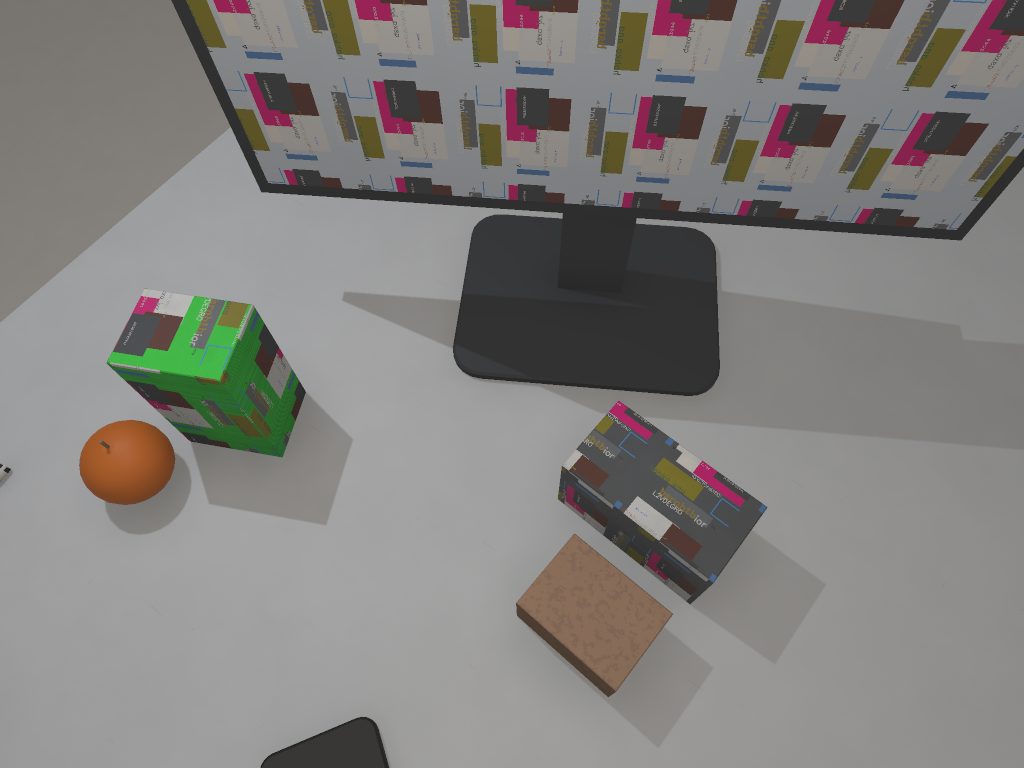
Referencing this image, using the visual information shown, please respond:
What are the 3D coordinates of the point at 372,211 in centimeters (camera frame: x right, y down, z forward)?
(-13.2, -16.3, 67.1)

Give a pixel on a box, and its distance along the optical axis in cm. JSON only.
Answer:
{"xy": [657, 501], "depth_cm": 46.0}

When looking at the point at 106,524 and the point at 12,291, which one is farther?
the point at 12,291

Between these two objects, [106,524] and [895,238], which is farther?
[895,238]

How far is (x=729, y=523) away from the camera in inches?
17.80

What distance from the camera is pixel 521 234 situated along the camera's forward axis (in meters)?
0.642

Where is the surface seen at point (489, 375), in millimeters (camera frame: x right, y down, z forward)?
(-18, -7, 577)

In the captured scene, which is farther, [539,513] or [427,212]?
[427,212]

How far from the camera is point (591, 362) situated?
579 mm

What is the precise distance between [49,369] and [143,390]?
0.182 m

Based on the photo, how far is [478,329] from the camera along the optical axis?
23.46 inches

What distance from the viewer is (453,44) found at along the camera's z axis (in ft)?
1.313

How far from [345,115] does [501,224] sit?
21.8 cm

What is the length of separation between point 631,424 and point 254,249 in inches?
15.37

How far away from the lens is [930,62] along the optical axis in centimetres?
38.0

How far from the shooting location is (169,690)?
18.84 inches

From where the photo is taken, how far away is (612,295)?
610 mm

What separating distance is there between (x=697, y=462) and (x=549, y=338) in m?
0.175
